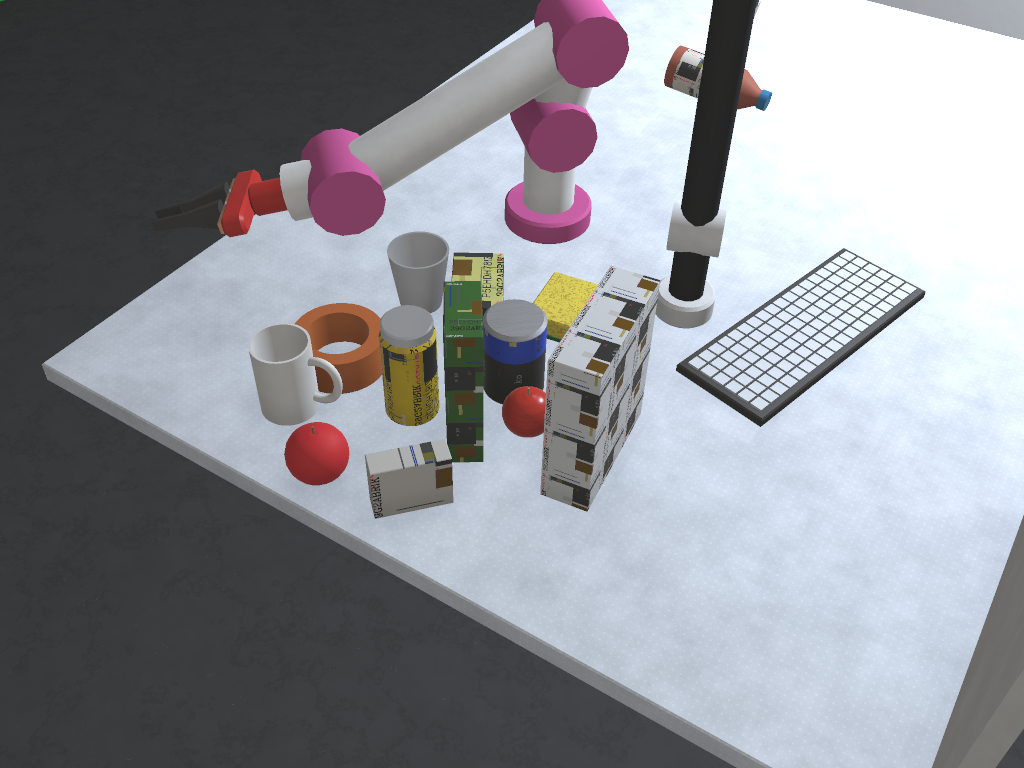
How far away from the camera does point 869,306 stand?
1375 millimetres

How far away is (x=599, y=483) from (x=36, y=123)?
2.656 meters

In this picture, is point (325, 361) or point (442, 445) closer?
point (442, 445)

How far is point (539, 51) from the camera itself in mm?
1307

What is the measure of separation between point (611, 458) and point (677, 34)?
1101 mm

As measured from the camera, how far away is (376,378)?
1.281 metres

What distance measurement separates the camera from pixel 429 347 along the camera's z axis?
115.2 cm

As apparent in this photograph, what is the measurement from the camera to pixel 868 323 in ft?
4.430

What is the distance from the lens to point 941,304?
55.41 inches

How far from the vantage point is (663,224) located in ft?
5.013

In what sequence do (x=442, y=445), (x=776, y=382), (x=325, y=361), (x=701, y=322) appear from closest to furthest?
1. (x=442, y=445)
2. (x=325, y=361)
3. (x=776, y=382)
4. (x=701, y=322)

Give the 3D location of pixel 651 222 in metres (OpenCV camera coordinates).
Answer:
(0.203, -0.235, 1.531)

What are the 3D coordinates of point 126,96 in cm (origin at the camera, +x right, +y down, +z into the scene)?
(-119.6, -89.2, 327.1)

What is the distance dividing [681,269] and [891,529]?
403mm

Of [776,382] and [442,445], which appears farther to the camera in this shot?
[776,382]

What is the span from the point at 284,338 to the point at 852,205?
87.4 cm

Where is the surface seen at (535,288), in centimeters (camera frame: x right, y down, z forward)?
(3.2, -12.8, 141.6)

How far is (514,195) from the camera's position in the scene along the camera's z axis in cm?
151.3

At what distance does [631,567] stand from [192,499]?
128.5 cm

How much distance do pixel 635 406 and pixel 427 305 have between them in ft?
1.054

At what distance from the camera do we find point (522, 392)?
1194 millimetres

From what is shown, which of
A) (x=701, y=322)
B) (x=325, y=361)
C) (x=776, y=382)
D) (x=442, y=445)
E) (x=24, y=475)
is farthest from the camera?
(x=24, y=475)

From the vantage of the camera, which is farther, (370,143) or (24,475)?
(24,475)
